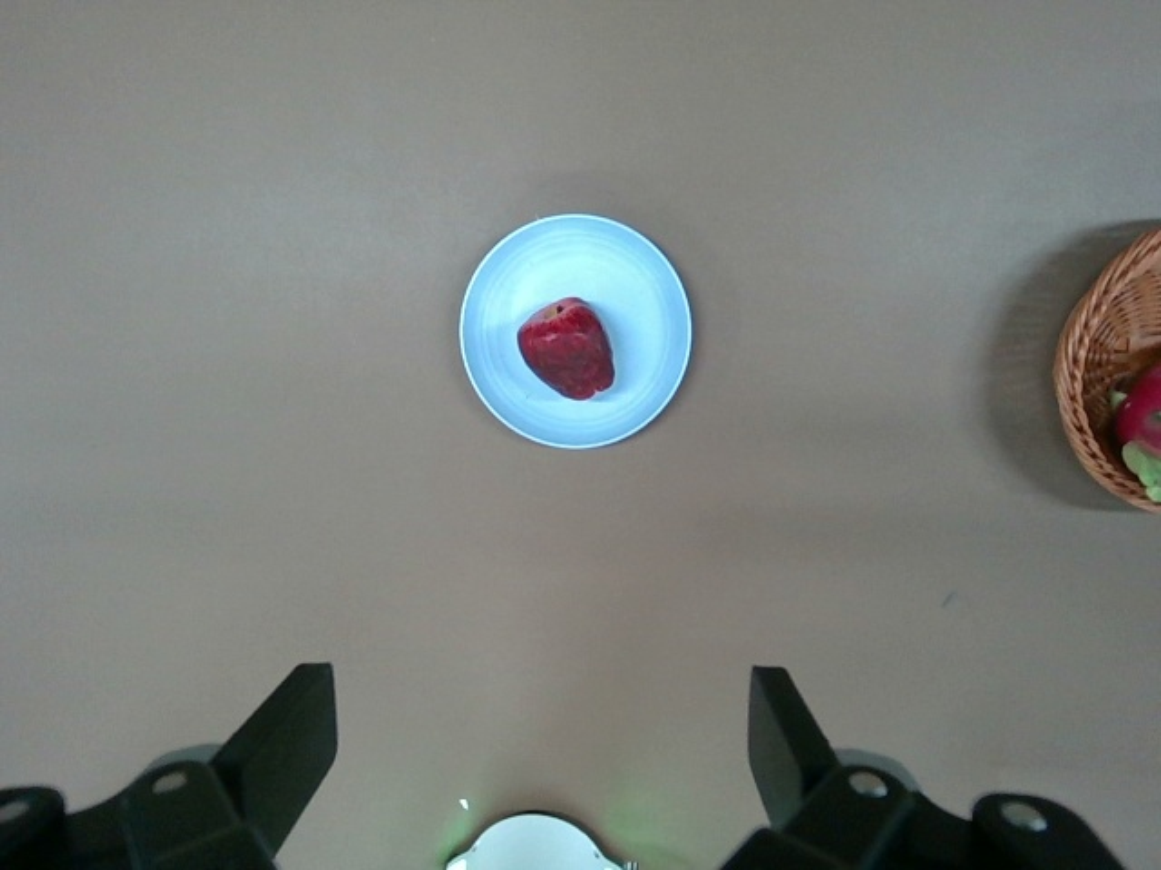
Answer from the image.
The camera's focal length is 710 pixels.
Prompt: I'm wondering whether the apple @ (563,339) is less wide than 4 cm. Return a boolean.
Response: false

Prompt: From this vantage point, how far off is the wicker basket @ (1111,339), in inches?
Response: 22.3 in

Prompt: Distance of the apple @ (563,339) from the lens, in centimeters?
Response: 55.4 cm

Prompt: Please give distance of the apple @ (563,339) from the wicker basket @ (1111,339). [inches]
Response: 17.5 in

